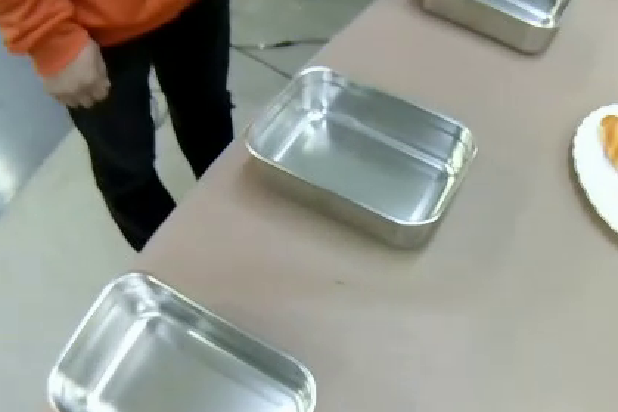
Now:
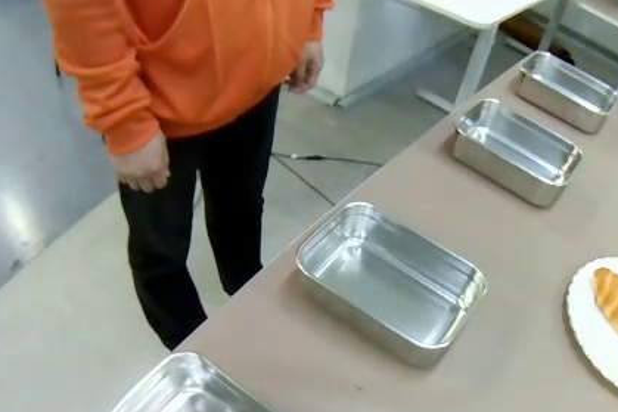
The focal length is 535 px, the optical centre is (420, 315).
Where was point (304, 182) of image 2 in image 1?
[274, 70]
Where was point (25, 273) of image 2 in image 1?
[2, 223]
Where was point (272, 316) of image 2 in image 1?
[231, 214]
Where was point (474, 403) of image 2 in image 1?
[477, 284]
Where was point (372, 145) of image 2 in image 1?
[344, 23]
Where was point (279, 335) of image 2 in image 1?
[241, 234]
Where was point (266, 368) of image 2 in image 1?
[230, 274]
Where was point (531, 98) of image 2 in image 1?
out of view
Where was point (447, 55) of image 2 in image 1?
out of view
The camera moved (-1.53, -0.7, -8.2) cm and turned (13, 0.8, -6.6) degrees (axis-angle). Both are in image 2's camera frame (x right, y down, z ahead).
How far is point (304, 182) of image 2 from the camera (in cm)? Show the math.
Same point in image 1: (274, 70)
Lens distortion: too large to triangulate
Depth ≈ 192.1 cm
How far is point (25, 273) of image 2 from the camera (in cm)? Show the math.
Same point in image 1: (2, 223)
Lens distortion: too large to triangulate
Depth ≈ 143.4 cm
